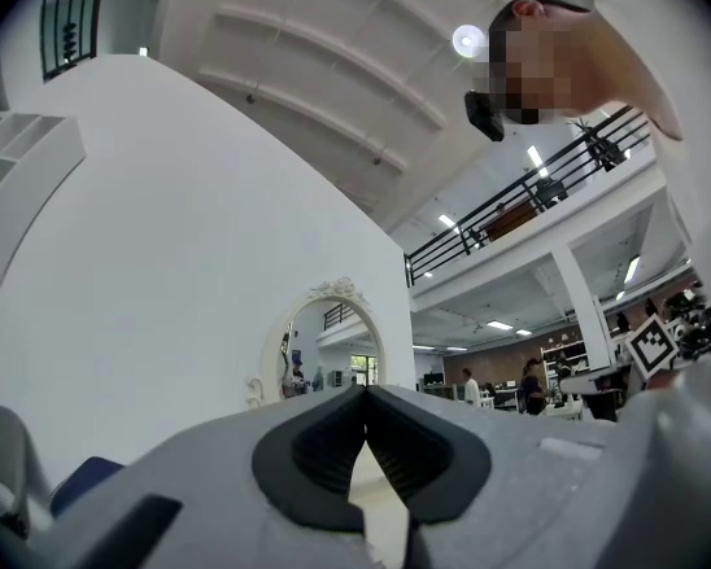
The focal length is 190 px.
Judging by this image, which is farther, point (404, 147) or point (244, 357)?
point (404, 147)

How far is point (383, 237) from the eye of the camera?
4.213ft

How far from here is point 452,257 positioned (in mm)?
3196

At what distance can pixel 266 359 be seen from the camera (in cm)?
60.6

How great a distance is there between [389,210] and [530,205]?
3.55 m

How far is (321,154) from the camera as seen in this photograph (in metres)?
4.32

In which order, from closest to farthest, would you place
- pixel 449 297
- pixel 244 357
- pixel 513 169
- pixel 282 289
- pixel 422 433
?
pixel 422 433
pixel 244 357
pixel 282 289
pixel 449 297
pixel 513 169

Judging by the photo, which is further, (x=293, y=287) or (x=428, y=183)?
(x=428, y=183)

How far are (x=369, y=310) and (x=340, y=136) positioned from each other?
15.299ft

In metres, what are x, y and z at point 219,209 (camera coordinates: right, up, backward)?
(-0.575, 0.322, -0.716)

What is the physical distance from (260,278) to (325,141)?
15.511 ft

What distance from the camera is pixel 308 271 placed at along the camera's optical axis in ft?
2.75

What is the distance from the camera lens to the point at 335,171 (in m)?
4.71

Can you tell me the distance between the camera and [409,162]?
4.43 m

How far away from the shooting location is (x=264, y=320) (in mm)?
661

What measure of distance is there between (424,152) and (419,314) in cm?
390.0

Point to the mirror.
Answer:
[331, 345]

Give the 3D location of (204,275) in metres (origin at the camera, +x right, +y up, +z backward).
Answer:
(-0.535, 0.035, -0.601)
